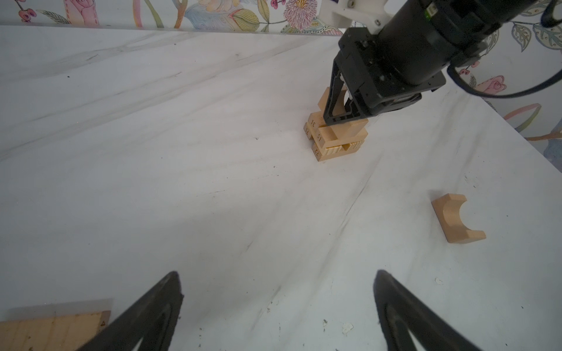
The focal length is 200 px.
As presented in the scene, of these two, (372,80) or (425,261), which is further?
(425,261)

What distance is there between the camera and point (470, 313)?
23.4cm

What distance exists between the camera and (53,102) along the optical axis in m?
0.27

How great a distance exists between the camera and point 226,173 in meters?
0.26

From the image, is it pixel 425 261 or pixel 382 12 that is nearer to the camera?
pixel 382 12

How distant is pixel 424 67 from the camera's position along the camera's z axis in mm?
152

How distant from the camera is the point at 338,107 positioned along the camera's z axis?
248 mm

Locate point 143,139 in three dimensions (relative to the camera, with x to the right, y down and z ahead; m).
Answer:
(-0.181, -0.039, 0.265)

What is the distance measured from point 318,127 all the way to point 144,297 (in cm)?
25.5

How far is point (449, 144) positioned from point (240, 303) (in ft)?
1.50

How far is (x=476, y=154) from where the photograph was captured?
0.39 metres

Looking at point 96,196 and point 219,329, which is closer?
point 219,329

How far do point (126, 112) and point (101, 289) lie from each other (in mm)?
212

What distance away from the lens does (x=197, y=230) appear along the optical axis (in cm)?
22.1

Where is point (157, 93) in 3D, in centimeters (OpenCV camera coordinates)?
(-19.0, -11.2, 30.9)

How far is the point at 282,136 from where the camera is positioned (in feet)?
1.04

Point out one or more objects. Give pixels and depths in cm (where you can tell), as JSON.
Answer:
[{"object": "wood block", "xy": [325, 95]}, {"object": "tower", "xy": [337, 138], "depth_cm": 27.3}, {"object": "plain bar", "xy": [51, 331], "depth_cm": 15.2}, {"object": "loose arch block", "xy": [457, 217], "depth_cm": 28.7}]

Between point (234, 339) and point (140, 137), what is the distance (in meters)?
0.25
